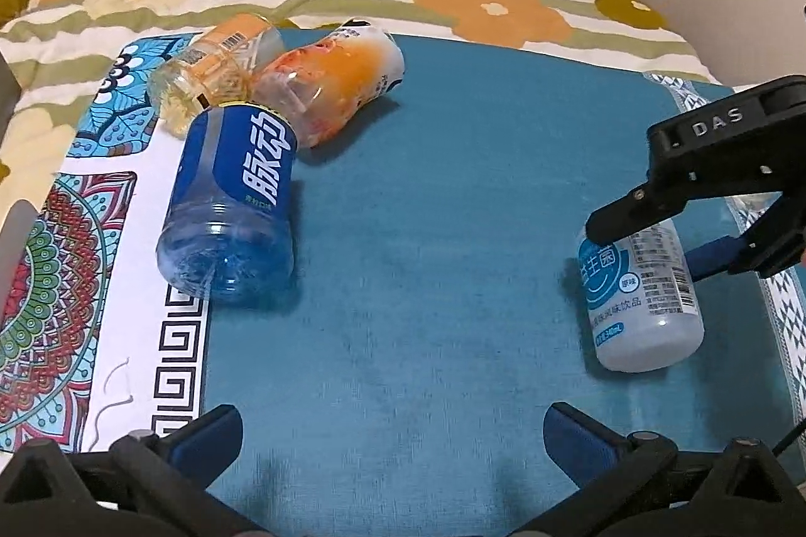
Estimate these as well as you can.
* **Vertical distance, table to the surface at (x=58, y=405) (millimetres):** 0
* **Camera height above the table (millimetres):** 217
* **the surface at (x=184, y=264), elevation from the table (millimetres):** 38
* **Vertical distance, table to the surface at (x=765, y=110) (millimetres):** 150
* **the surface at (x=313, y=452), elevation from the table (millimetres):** 0
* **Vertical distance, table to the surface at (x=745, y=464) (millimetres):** 144
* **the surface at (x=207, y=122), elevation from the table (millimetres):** 58
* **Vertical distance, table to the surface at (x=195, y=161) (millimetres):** 58
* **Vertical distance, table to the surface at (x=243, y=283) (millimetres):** 20
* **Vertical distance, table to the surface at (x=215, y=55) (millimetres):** 55
